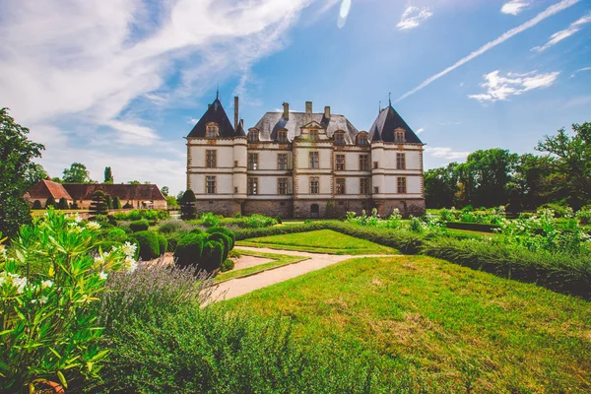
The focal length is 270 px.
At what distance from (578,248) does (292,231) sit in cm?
1253

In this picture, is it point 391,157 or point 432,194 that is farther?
point 432,194

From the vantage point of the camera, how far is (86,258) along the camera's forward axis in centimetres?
207

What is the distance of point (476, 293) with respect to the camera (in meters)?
5.91

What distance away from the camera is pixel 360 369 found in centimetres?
259

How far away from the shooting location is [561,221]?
53.3 ft

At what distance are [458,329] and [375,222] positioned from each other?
12.6 metres

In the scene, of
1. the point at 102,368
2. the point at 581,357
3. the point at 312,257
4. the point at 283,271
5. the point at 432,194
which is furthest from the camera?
the point at 432,194

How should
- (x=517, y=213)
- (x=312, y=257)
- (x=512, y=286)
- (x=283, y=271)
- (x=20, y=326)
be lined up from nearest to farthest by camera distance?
1. (x=20, y=326)
2. (x=512, y=286)
3. (x=283, y=271)
4. (x=312, y=257)
5. (x=517, y=213)

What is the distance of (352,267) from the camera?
27.2ft

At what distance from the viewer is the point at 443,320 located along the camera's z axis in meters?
4.64

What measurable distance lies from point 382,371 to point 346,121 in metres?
30.1

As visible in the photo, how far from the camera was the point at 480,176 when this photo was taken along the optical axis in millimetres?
56594

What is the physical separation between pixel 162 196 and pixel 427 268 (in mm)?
52052

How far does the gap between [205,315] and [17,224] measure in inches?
240

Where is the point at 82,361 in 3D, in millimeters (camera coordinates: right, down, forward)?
(-1700, 1315, 2129)

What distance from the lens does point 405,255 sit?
9.87 metres

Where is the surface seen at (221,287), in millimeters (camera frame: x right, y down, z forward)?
(-1921, 2328, 6898)

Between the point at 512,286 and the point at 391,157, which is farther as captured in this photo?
the point at 391,157

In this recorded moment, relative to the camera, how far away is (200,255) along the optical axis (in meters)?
7.82

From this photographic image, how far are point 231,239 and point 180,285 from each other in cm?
575

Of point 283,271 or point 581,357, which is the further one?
point 283,271

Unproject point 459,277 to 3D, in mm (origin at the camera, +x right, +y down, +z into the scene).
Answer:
(4279, 2095, 6969)
